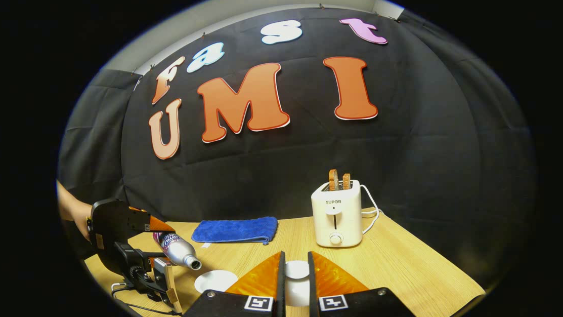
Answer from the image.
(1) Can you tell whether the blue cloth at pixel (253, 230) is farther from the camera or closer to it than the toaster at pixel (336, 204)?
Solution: farther
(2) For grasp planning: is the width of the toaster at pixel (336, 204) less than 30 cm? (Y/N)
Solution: Y
